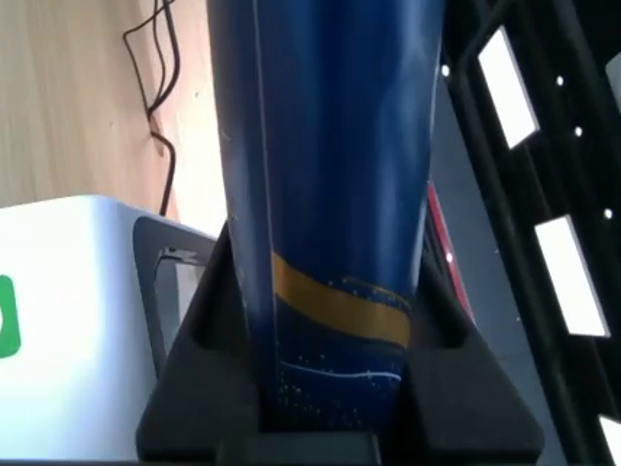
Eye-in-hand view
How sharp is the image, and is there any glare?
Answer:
The image is somewhat soft and blurry, with bright lights in the background and some sheen on the nearest item.
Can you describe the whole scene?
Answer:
A shiny dark blue item with a gold band fills the centre of the view, in front of the dark jaws of a gripper. To the left are a white object with a green mark and a black cable on a light wooden surface. On the right, a dark area with bright rectangular lights runs diagonally across the background.
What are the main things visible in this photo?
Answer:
Shiny blue item, dark gripper, white object, black cable, wooden surface
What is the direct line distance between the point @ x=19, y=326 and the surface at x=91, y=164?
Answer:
19.4 centimeters
